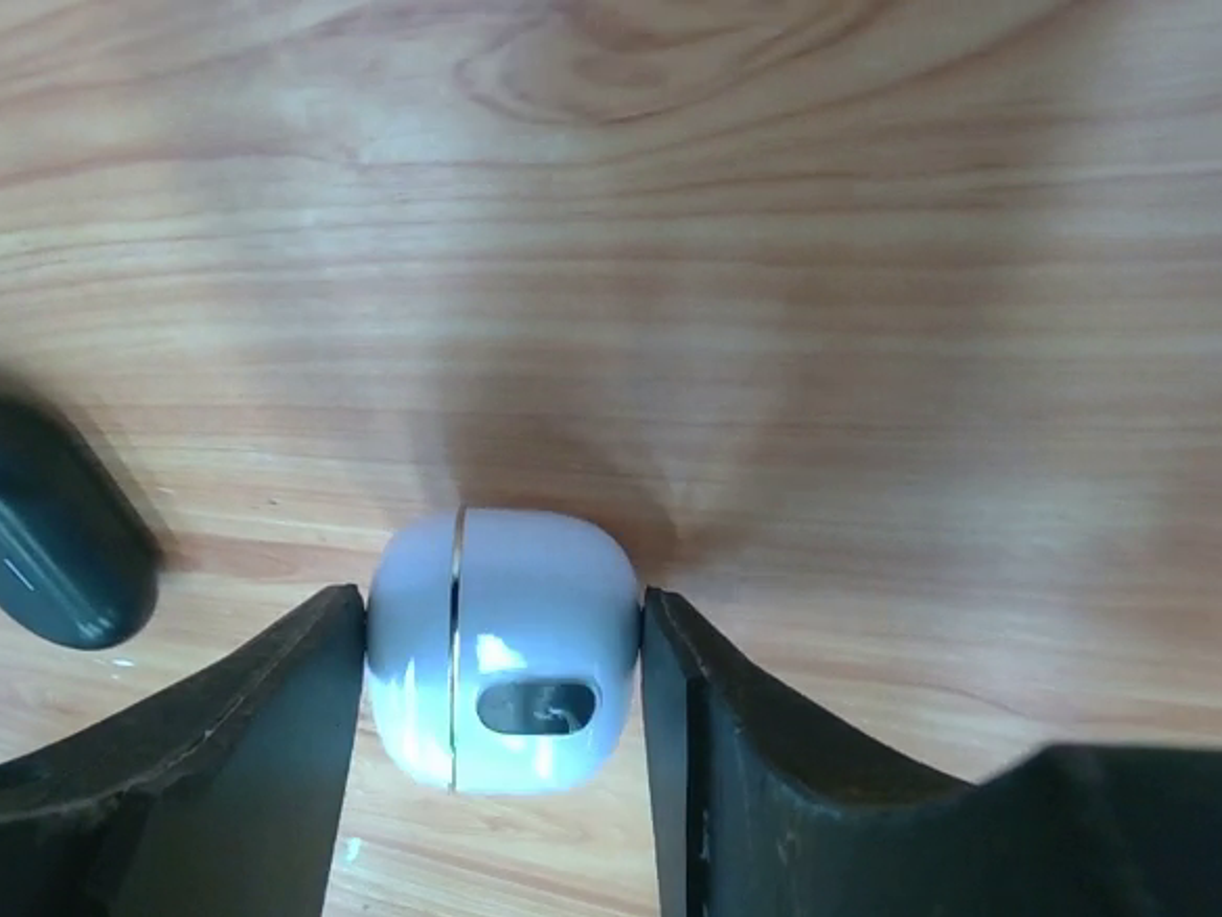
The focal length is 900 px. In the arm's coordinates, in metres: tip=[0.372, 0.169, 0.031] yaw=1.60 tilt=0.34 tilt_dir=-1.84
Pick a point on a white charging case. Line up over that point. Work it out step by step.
White charging case: at (538, 610)
Spot straight below the gripper: (490, 605)
Gap right in the picture ≈ 0.010 m
Gap up in the picture ≈ 0.010 m
Picture right, in the arm's axes = (cos(yaw), sin(yaw)) = (cos(1.60), sin(1.60)) = (-0.029, 1.000)
Picture up, in the arm's axes = (-sin(yaw), cos(yaw)) = (-1.000, -0.029)
Move = gap right · picture right + gap up · picture up = 0.010 · (-0.029, 1.000) + 0.010 · (-1.000, -0.029) = (-0.010, 0.010) m
Goal = tip + move = (0.372, 0.169) + (-0.010, 0.010) = (0.362, 0.179) m
Length of the move = √((-0.010)² + 0.010²) = 0.014 m
Lined up before moving (within 0.02 m)? 0.014 < 0.02, so yes
